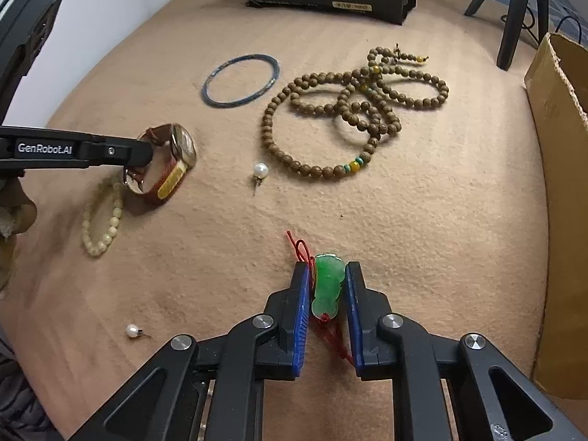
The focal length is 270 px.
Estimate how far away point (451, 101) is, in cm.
18.0
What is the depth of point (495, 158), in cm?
15.3
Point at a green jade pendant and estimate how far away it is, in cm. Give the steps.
Pixel: (329, 266)
Endpoints: (325, 320), (331, 253)
Span in the image = √((331 − 325)² + (320 − 253)²) = 67 px
Actual span ≈ 3.1 cm
Distance = focal length × actual span ÷ span in the image = 270 × 3.1 ÷ 67 = 12.5 cm
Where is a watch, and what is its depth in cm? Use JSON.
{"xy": [171, 134], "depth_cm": 15.6}
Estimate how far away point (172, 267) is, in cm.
13.8
